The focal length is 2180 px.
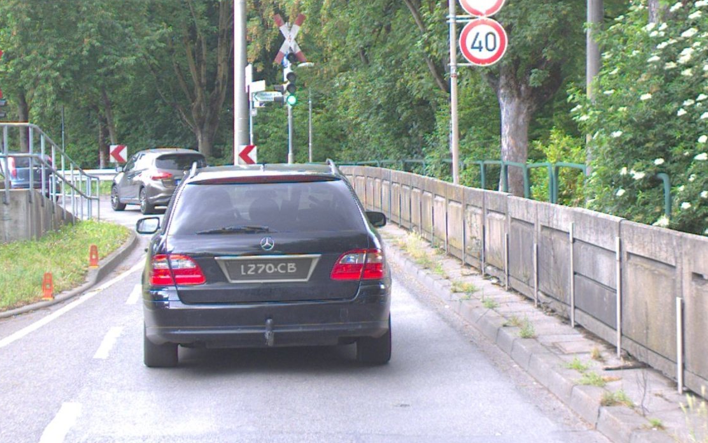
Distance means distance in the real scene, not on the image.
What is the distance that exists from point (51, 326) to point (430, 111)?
36.7m

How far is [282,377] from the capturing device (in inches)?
594

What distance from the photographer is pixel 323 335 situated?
14.4 metres

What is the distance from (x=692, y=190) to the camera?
2655cm

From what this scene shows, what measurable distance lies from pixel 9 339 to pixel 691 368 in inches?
296

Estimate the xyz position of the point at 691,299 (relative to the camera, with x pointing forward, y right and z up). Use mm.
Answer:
(12729, 1956, -447)

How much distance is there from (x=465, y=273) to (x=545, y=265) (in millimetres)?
4342

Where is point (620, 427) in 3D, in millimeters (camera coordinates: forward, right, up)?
(11919, 1446, -1108)

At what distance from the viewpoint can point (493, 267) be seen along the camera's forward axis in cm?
2424

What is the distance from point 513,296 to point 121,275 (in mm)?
7437

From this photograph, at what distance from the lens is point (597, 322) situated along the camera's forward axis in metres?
16.3

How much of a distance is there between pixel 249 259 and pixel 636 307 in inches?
102

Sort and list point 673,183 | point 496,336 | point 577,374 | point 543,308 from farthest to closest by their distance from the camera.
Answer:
1. point 673,183
2. point 543,308
3. point 496,336
4. point 577,374

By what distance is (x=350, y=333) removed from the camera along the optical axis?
14.4 meters

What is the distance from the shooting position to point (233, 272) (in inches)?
570

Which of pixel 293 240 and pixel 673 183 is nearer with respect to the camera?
pixel 293 240

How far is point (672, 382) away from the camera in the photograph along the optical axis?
43.8ft

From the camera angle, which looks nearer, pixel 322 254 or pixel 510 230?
pixel 322 254

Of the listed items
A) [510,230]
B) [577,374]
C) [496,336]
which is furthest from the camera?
[510,230]

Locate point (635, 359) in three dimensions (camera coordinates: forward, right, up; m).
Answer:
(14.72, 1.89, -0.92)

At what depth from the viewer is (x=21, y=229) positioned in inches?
1181

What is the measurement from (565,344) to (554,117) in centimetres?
3309

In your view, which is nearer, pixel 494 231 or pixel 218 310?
pixel 218 310
